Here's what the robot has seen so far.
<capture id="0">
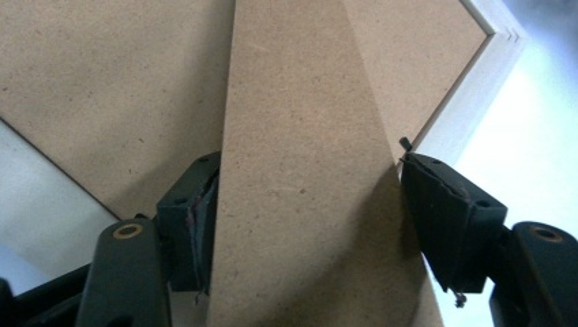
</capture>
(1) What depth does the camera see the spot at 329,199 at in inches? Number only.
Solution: 3.1
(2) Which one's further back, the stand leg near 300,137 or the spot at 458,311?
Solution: spot at 458,311
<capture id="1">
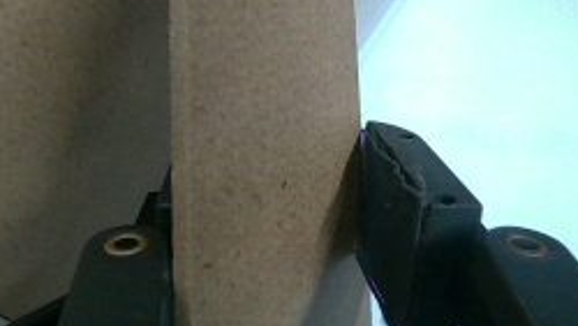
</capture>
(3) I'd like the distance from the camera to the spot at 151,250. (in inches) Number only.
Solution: 2.7
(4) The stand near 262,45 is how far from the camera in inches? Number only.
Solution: 3.2
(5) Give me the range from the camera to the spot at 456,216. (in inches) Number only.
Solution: 2.9
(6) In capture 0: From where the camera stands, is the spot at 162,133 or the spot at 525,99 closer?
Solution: spot at 162,133
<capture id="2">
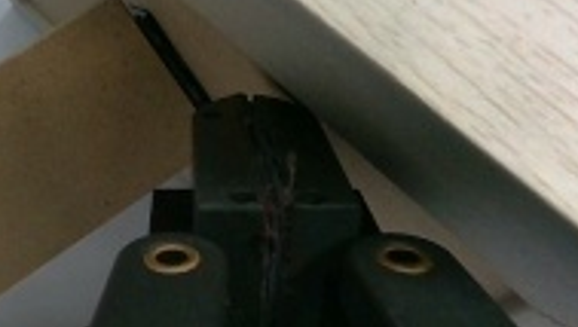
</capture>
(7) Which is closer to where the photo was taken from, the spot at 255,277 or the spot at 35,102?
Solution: spot at 255,277
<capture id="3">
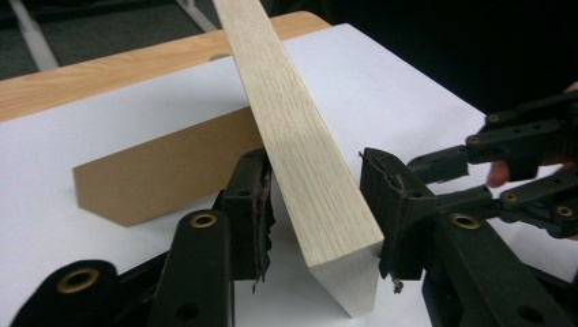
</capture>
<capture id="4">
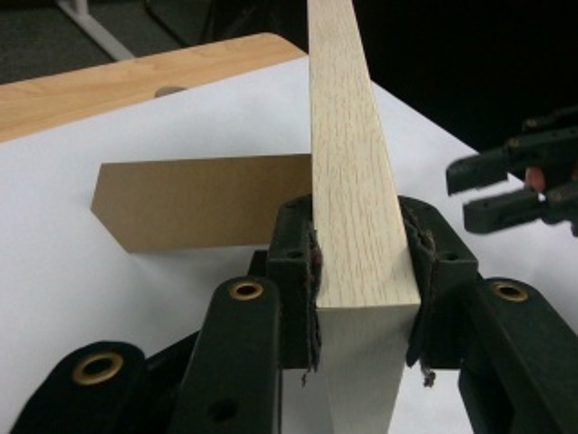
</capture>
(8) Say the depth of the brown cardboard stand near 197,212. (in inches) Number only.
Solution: 10.8
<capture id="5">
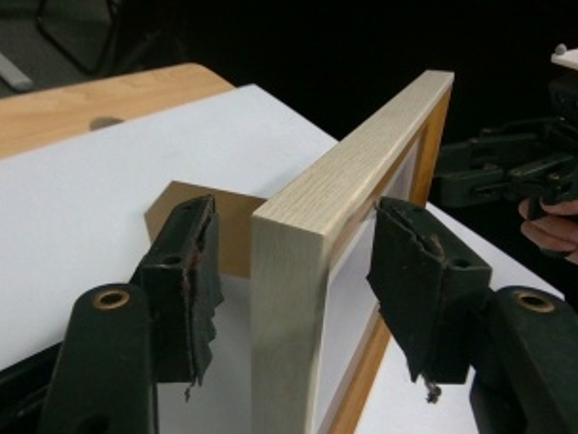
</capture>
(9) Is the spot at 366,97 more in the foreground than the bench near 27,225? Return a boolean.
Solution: False
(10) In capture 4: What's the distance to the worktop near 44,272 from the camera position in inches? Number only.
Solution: 10.1
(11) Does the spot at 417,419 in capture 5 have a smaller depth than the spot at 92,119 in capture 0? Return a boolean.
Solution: False
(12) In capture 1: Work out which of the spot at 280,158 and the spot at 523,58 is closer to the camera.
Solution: spot at 280,158
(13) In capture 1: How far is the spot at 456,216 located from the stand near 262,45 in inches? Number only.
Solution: 1.6
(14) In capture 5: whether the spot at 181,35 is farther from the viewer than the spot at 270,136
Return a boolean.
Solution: True
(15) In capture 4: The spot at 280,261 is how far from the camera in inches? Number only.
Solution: 3.1
